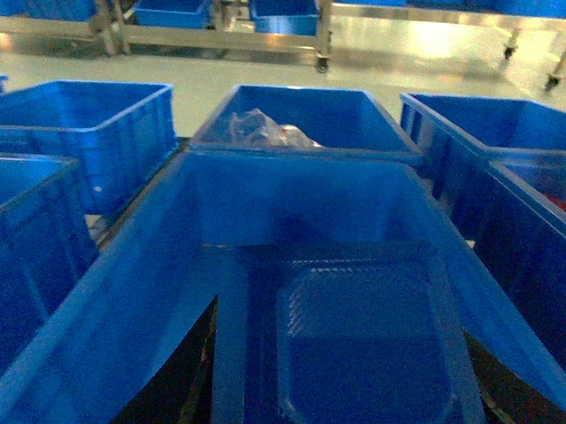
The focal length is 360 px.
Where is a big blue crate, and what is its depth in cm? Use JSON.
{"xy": [366, 121], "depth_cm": 84.7}
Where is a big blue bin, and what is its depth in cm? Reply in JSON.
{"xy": [122, 300], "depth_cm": 30.0}
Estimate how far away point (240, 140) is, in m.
0.69
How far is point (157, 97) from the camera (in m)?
0.82
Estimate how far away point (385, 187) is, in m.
0.51
